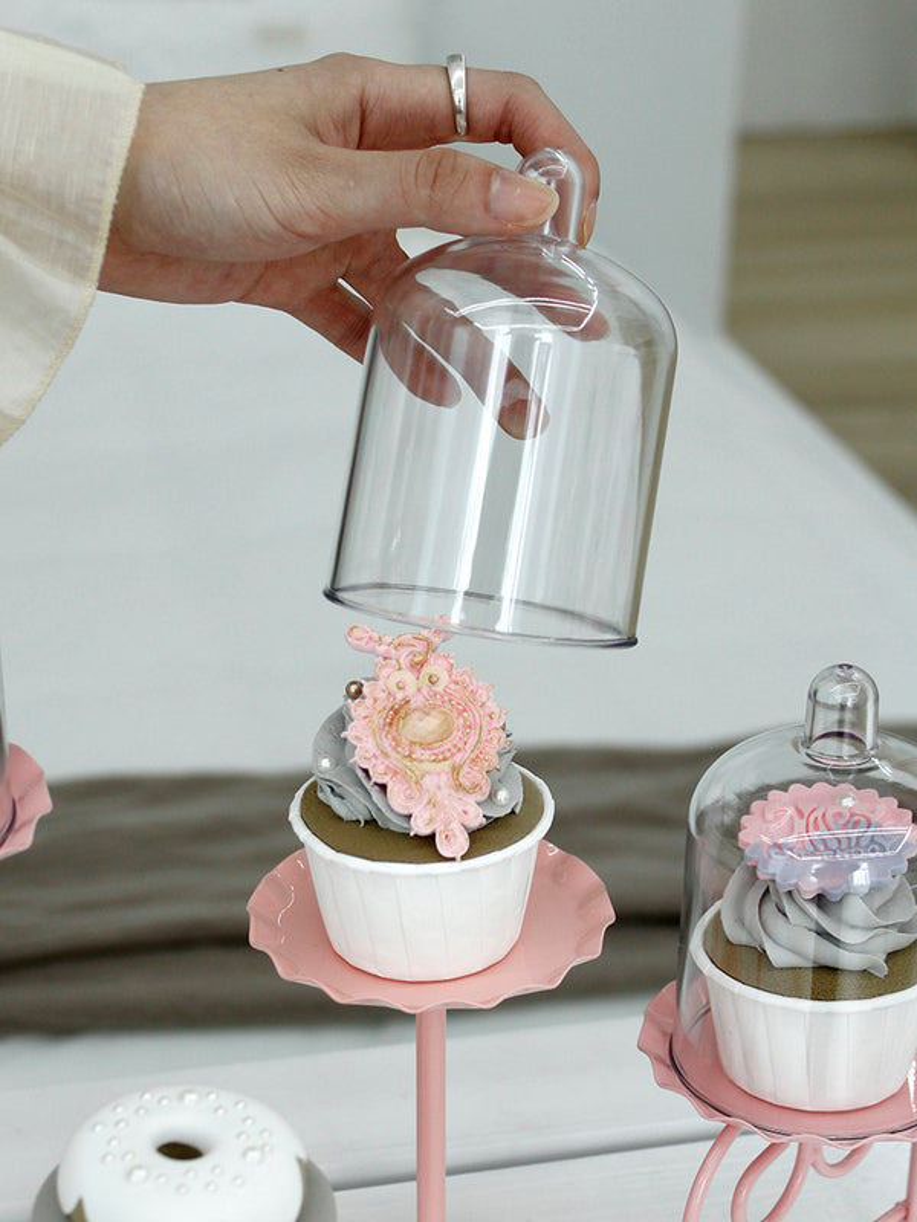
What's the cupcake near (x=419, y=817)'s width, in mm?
About 62 millimeters
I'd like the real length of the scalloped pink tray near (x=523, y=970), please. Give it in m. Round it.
About 0.09 meters
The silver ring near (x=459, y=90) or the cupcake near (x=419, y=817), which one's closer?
The cupcake
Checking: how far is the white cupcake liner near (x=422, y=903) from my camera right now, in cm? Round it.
About 59 centimeters
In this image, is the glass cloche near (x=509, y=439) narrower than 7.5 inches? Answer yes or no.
Yes
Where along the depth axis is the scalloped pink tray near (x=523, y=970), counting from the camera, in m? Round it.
About 0.60 meters
